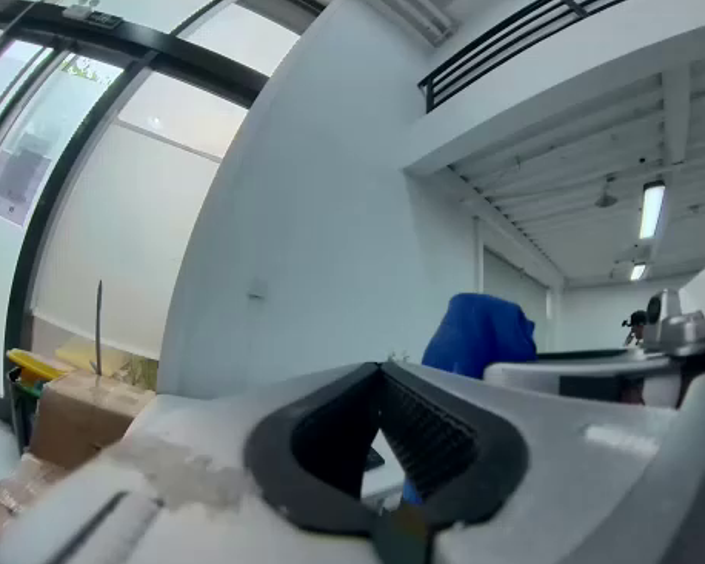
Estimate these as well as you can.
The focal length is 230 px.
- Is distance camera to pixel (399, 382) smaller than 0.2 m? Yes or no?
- Yes
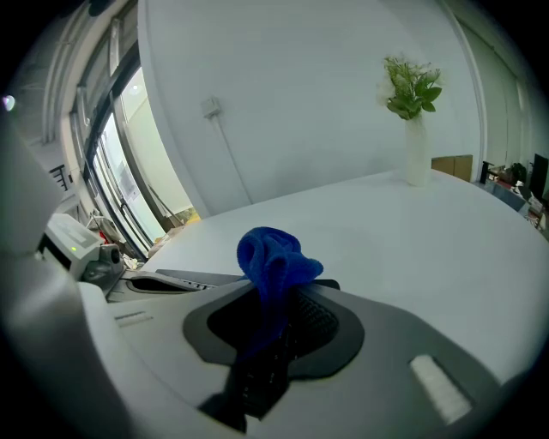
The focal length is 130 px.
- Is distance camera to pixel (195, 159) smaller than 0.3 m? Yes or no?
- No
